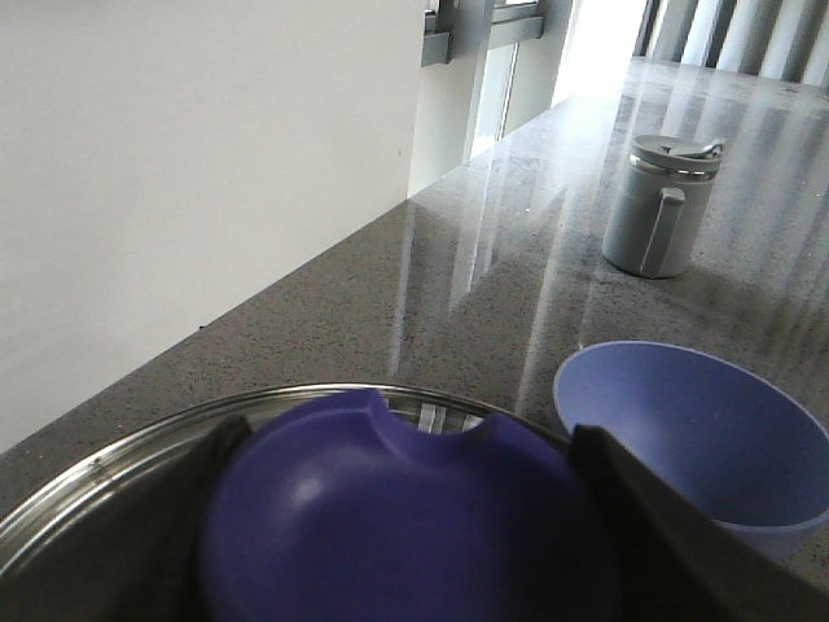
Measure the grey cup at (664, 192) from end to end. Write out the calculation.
Physical size ~ 14.2 cm
Edge pixels: (638, 275), (681, 139)
Size in the image = sqrt((681 - 638)**2 + (275 - 139)**2) = 143 px
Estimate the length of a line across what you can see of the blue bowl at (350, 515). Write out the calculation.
Physical size ~ 5.2 cm
Edge pixels: (210, 506), (591, 506)
Size in the image = 591 - 210 = 381 px
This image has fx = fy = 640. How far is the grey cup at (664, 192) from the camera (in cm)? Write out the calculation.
Distance from the camera = focal length * physical size / size in the image = 640 * 14.2 / 143 = 63.6 cm
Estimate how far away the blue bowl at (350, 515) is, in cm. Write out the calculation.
Distance from the camera = focal length * physical size / size in the image = 640 * 5.2 / 381 = 8.7 cm
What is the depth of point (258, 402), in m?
0.202
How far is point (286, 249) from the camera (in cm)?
54.1
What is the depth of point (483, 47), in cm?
152.6
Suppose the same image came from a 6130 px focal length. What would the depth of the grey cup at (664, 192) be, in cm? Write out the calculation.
Distance from the camera = focal length * physical size / size in the image = 6130 * 14.2 / 143 = 608.7 cm
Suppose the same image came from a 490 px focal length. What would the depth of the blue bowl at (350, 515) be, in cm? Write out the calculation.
Distance from the camera = focal length * physical size / size in the image = 490 * 5.2 / 381 = 6.7 cm
